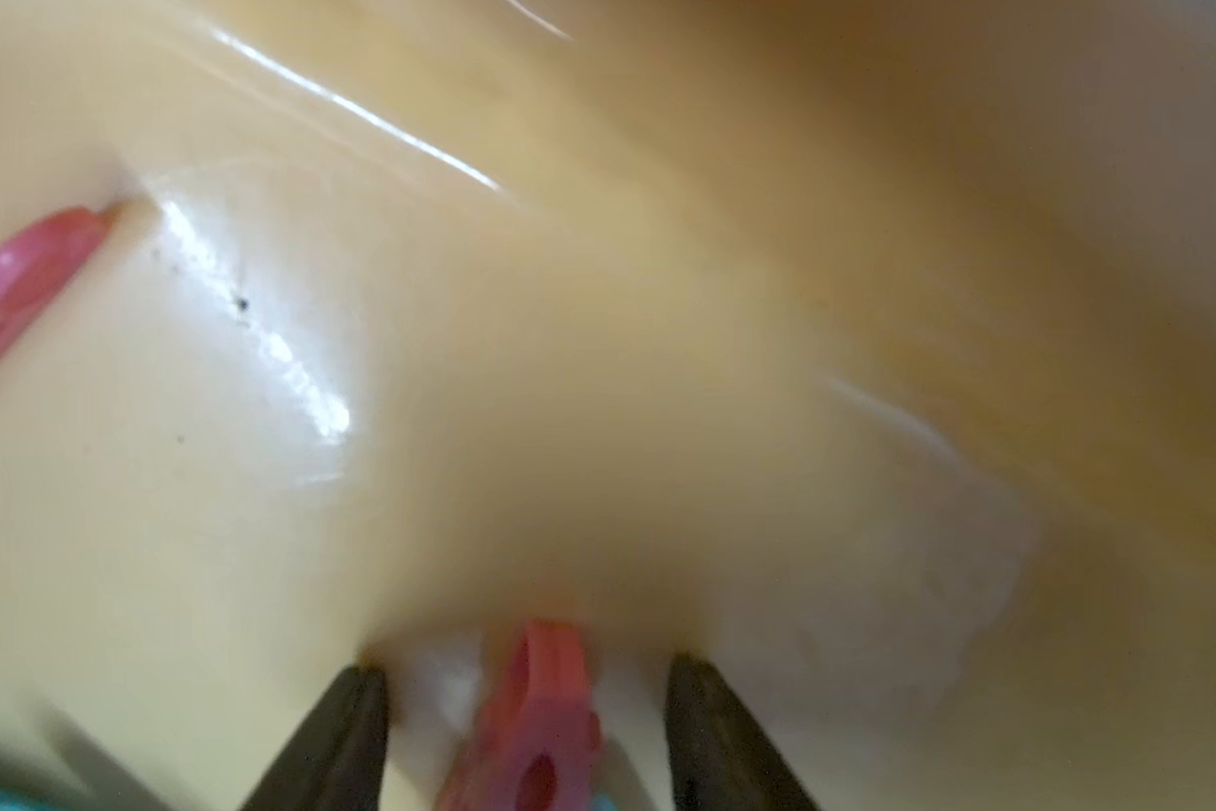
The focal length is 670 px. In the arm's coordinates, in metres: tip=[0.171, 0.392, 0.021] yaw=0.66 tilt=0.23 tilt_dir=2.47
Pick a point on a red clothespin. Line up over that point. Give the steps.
Red clothespin: pixel (537, 775)
Spot straight below the gripper: (533, 700)
Gap right in the image: about 0.001 m
Gap up in the image: about -0.002 m
Image right, in the arm's axes = (cos(yaw), sin(yaw)) = (cos(0.66), sin(0.66)) = (0.790, 0.613)
Image up, in the arm's axes = (-sin(yaw), cos(yaw)) = (-0.613, 0.790)
Move = gap right * image right + gap up * image up = 0.001 * (0.790, 0.613) + (-0.002) * (-0.613, 0.790) = (0.002, -0.001) m
New position = tip + move = (0.171, 0.392) + (0.002, -0.001) = (0.173, 0.391) m
Distance to move = sqrt(0.002^2 + (-0.001)^2) = 0.002 m
Already lined up (within 0.02 m)? 0.002 < 0.02, so yes
